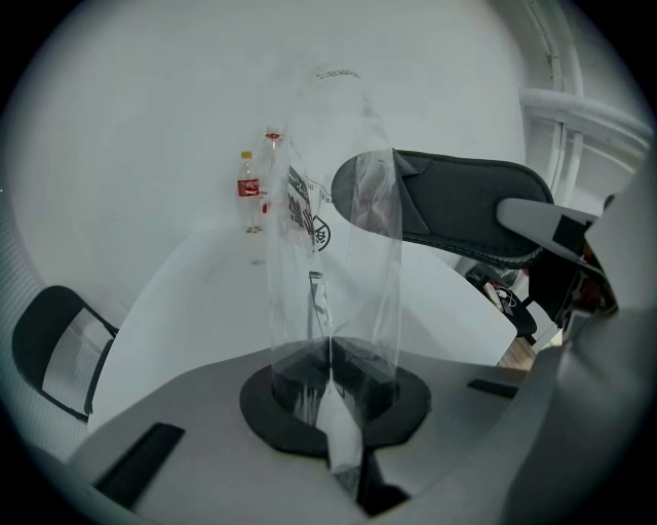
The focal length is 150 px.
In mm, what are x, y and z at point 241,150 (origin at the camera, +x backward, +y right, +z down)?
(-352, -249, -325)

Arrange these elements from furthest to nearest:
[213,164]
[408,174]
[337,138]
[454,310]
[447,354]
[337,138]
[213,164]
[454,310]
[447,354]
[408,174]

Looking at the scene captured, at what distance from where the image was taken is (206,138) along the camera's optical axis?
0.972ft

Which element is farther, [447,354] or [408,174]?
[447,354]

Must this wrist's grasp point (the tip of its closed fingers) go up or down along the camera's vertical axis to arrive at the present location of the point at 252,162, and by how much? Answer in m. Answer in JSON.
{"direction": "up", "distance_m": 0.344}

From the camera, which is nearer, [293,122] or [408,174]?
[408,174]

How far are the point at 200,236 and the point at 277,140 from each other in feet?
1.253

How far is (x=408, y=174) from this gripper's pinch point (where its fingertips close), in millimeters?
190

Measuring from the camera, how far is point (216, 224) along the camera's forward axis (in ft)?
1.488

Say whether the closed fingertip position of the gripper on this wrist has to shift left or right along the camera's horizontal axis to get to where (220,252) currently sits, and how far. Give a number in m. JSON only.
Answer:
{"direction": "left", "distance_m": 0.293}

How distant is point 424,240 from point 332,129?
17.52 inches

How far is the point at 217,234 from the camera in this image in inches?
17.44

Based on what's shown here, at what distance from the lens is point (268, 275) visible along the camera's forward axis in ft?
1.016

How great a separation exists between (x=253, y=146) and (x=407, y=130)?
531 mm

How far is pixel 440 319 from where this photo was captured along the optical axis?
0.246 m

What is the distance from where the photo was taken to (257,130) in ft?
1.093

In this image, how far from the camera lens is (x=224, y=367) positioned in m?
0.139

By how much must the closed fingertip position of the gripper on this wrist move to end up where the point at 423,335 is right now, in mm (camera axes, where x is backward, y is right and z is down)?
(-109, 148, 67)

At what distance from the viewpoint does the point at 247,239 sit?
43.3 centimetres

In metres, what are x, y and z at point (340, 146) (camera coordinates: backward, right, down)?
(-0.424, 0.037, -0.373)

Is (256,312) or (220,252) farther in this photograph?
(220,252)

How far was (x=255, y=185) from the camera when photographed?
39.2 centimetres

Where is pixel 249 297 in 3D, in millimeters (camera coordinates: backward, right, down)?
(-252, -138, 62)

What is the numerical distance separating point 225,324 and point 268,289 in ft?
0.319

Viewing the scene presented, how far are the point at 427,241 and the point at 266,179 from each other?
438mm

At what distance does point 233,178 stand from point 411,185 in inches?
18.76

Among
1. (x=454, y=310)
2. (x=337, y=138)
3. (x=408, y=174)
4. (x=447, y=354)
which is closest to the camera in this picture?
(x=408, y=174)
